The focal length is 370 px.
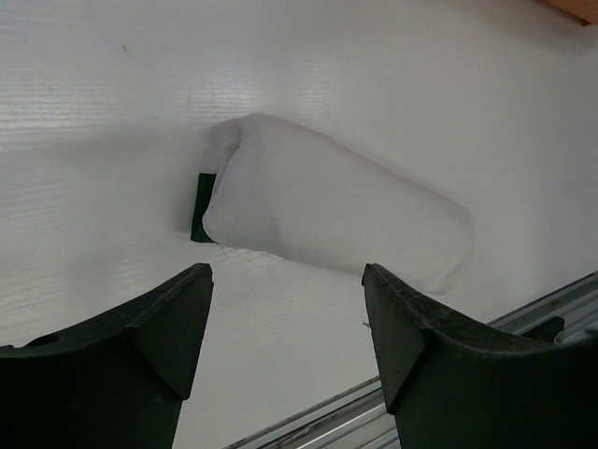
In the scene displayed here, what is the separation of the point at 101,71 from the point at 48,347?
22.2 centimetres

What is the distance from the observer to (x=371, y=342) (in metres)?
0.40

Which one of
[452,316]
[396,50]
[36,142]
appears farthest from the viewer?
[396,50]

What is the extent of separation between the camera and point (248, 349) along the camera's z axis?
0.33 metres

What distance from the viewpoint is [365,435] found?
0.43m

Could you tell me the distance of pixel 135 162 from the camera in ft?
0.83

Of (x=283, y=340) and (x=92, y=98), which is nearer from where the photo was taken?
(x=92, y=98)

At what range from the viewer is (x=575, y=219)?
55.1 cm

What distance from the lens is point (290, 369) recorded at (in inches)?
13.94

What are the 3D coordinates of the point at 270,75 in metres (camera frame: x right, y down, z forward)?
(-0.024, -0.120, 0.284)

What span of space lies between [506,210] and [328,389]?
12.39 inches

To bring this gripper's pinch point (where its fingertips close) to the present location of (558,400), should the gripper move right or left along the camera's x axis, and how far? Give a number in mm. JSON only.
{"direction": "right", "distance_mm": 36}

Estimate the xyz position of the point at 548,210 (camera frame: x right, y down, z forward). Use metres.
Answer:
(0.348, -0.027, 0.511)

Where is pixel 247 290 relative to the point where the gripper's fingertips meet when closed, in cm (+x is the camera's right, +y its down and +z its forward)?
(-4.1, 3.6, 16.4)

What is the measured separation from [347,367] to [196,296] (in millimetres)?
302

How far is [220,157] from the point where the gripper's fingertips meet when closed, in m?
0.16

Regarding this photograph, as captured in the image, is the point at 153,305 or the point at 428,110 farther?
the point at 428,110

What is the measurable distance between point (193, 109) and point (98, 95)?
2.39 inches

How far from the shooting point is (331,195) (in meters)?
0.28

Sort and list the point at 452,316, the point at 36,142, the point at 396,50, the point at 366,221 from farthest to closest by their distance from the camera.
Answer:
1. the point at 396,50
2. the point at 366,221
3. the point at 36,142
4. the point at 452,316

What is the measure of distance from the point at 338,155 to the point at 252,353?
0.19 metres

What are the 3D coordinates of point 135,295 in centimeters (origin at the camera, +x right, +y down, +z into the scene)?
(-12.4, 4.8, 27.0)

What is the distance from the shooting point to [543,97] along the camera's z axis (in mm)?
454

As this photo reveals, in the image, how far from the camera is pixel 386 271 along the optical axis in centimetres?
12.9

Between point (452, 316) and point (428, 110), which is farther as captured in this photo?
point (428, 110)

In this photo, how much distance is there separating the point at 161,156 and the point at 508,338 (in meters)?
0.25

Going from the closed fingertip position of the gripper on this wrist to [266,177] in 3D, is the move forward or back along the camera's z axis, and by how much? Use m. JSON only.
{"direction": "forward", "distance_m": 0.103}
